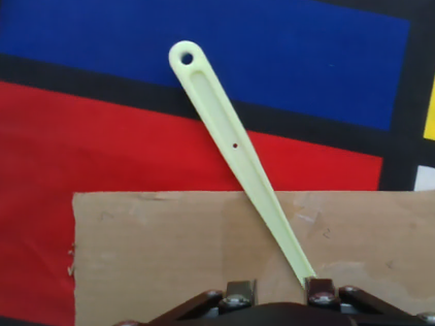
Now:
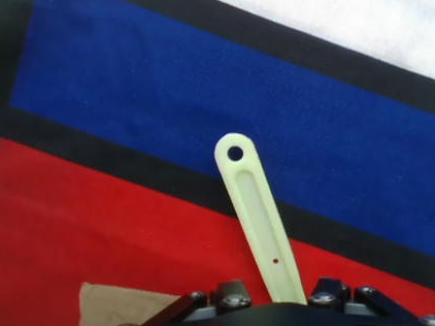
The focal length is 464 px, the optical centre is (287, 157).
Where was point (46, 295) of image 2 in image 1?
[44, 209]
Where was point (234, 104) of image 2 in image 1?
[182, 23]
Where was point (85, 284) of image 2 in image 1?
[75, 194]
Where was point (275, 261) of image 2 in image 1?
[235, 146]
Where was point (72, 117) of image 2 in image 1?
[48, 53]
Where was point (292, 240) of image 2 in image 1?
[248, 132]
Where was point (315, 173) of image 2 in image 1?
[260, 72]
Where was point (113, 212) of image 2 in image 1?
[93, 128]
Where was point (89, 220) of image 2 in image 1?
[73, 138]
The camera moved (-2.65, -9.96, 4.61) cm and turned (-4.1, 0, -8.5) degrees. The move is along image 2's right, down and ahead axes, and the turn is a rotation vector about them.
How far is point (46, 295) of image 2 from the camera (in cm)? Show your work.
Match in image 1: (44, 209)
Lens distortion: small
With the camera's turn undone = (44, 209) rotated by (4.1, 0, 8.5) degrees = (42, 139)
Disparity in y = 139 - 295 = -156 px
Pixels from centre = 139 - 157 = -18 px
Depth = (focal length × move down - pixels from centre × move ahead) / disparity = (464 × (-9.96) - (-18) × 4.61) / (-156) = (-4621.44 - (-82.98)) / (-156) = -4538.46 / (-156) = 29.1 cm
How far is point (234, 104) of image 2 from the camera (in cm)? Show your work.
Match in image 1: (182, 23)
Lens distortion: small
With the camera's turn undone = (182, 23) rotated by (4.1, 0, 8.5) degrees = (203, -28)
Disparity in y = -28 - 104 = -132 px
Pixels from centre = -28 - 157 = -185 px
Depth = (focal length × move down - pixels from centre × move ahead) / disparity = (464 × (-9.96) - (-185) × 4.61) / (-132) = (-4621.44 - (-852.85)) / (-132) = -3768.59 / (-132) = 28.5 cm
